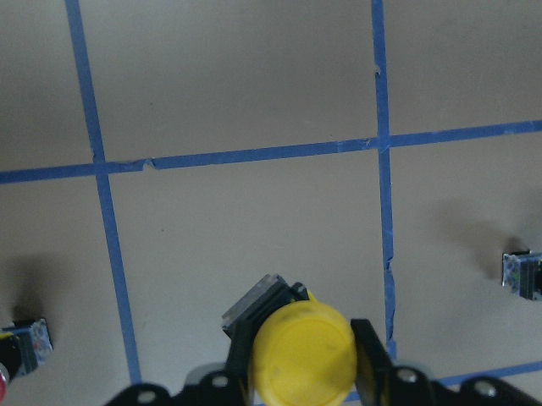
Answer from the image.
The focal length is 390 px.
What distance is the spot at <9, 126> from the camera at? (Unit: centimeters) About 31.6cm from the camera.
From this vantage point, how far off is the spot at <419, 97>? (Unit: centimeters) I'd say 33.7cm.
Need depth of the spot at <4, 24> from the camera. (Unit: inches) Maybe 11.9in.
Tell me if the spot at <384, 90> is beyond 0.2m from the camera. yes
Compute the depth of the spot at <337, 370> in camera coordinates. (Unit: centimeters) 13.7cm from the camera.
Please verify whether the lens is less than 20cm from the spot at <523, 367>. no
